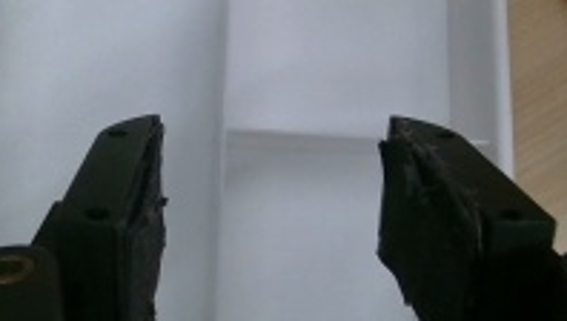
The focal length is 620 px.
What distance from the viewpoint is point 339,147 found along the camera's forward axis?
197 mm

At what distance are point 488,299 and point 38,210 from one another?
140 millimetres

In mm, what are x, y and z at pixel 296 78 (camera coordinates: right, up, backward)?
(4, 26, -198)

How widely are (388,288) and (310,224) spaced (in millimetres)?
30

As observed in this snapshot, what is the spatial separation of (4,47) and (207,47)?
0.06 m

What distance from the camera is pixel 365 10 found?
0.20 meters

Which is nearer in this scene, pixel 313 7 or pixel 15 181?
pixel 15 181

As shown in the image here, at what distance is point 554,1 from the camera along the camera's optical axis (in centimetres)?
21.4

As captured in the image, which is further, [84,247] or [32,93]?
[32,93]

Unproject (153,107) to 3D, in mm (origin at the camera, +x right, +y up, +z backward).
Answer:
(-41, 16, -190)

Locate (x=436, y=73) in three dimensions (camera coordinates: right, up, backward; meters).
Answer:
(0.049, 0.028, -0.206)

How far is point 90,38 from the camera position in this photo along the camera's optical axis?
190 mm

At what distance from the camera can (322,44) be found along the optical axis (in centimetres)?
20.1

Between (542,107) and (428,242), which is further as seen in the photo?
(542,107)

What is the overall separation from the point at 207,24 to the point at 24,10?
58 millimetres

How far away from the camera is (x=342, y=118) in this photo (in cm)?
19.9

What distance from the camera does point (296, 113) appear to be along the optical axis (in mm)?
197

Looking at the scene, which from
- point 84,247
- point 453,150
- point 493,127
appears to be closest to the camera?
point 84,247

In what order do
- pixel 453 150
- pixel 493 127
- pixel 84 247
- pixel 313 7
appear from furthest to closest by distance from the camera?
pixel 313 7 → pixel 493 127 → pixel 453 150 → pixel 84 247

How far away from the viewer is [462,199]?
0.277 ft

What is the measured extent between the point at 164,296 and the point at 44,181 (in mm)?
50

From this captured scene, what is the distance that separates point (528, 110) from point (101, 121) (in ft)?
0.45

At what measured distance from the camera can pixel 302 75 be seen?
0.20 metres
